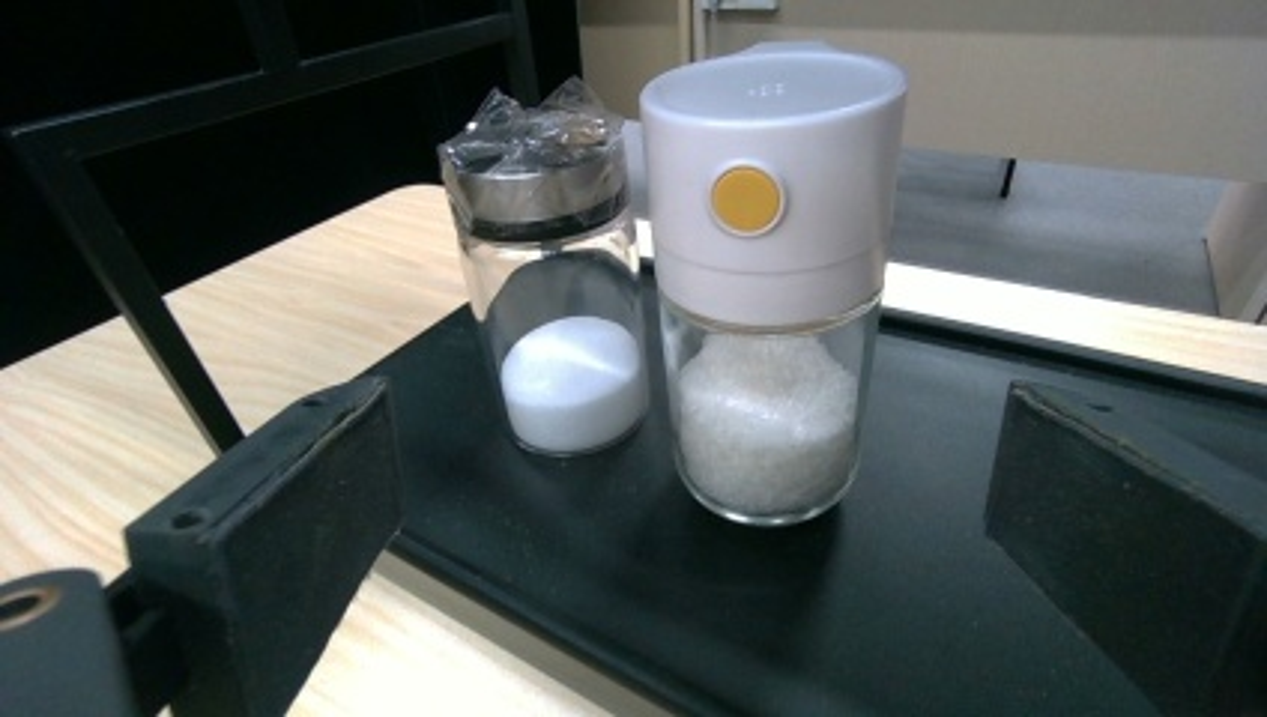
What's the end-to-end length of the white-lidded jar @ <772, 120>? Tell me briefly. around 0.137 m
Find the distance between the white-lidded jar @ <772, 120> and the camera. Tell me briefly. Roughly 0.127 m.
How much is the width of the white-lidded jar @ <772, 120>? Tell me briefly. Around 0.055 m across.
